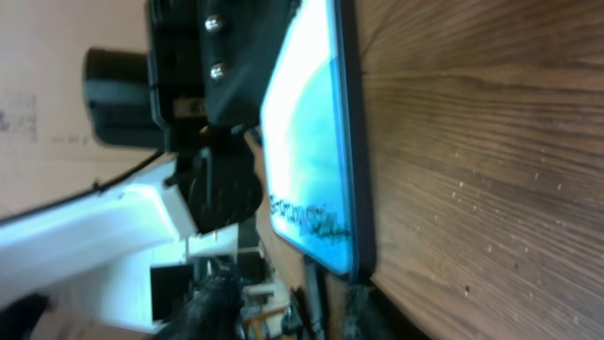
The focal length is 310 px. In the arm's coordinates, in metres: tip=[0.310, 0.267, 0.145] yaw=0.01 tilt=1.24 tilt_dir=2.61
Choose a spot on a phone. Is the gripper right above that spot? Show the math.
Phone: pixel (311, 111)
Spot straight below the gripper: (591, 248)
Error right in the picture ≈ 0.009 m (measured in the arm's xy plane; from this camera angle, the point appears left of the landing spot)
Error up in the picture ≈ 0.051 m
Picture right, in the arm's axes = (cos(yaw), sin(yaw)) = (cos(0.01), sin(0.01)) = (1.000, 0.010)
Picture up, in the arm's axes = (-sin(yaw), cos(yaw)) = (-0.010, 1.000)
Move = error right × picture right + error up × picture up = 0.009 × (1.000, 0.010) + 0.051 × (-0.010, 1.000) = (0.008, 0.051) m
Goal = tip + move = (0.310, 0.267) + (0.008, 0.051) = (0.318, 0.318) m
Length of the move = √(0.008² + 0.051²) = 0.052 m
Lined up (within 0.02 m)? 0.052 ≥ 0.02, so no
